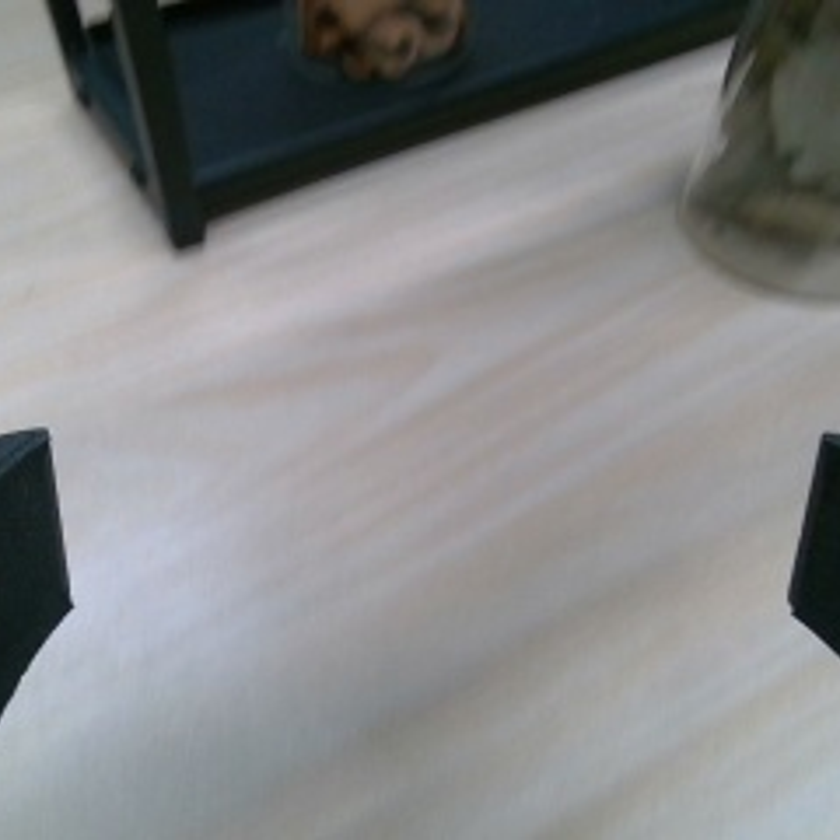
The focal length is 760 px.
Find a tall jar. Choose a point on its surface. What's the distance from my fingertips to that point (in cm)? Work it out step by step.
Where the fingertips would meet: at (421, 470), depth ≈ 11.4 cm
Tall jar: at (358, 40), depth ≈ 24.2 cm
Forward = object depth − fingertip depth = 24.2 − 11.4 = 12.8 cm
Right of the fingertips ≈ -0.9 cm
Down from the fingertips ≈ -12.9 cm
Total distance = √(forward² + right² + down²) = √(12.8² + (-0.9)² + (-12.9)²) = 18.2 cm
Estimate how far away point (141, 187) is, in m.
0.242
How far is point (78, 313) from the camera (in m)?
0.212
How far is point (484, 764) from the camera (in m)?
0.137
